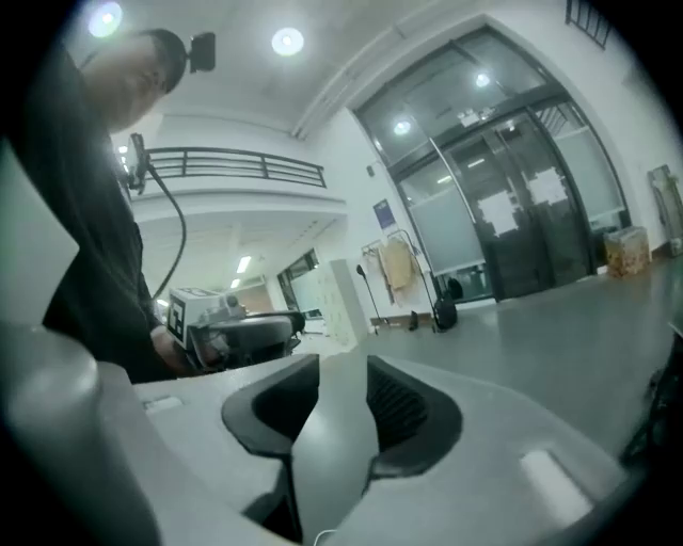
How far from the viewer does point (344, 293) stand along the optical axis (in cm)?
322.5

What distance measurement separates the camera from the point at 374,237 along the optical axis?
9.385 ft

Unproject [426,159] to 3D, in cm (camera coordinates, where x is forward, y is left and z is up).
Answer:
(211.9, -133.7, 186.1)

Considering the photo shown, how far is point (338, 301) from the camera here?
325.3 centimetres

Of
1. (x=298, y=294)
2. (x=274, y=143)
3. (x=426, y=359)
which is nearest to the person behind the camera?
(x=426, y=359)

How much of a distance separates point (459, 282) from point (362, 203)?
2.197 metres

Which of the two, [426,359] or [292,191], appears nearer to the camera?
[426,359]

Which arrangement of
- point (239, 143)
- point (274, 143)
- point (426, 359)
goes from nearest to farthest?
1. point (426, 359)
2. point (239, 143)
3. point (274, 143)

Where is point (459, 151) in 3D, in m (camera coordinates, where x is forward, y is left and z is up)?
(1.745, -1.725, 1.824)

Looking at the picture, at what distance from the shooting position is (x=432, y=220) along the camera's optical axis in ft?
7.763

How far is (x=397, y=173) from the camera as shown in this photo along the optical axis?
2475mm

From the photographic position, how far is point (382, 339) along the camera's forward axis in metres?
2.486

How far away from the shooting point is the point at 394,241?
94.32 inches

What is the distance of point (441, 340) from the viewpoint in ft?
5.620

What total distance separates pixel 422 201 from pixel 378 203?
29.38 inches

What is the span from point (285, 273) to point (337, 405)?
18.057 ft

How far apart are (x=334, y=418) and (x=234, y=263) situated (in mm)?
3783

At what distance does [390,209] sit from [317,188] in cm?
134.0

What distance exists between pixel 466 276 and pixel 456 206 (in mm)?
1115

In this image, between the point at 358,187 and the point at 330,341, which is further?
the point at 330,341

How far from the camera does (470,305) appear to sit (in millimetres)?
2164

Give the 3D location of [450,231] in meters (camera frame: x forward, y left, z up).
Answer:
(2.213, -1.678, 0.657)
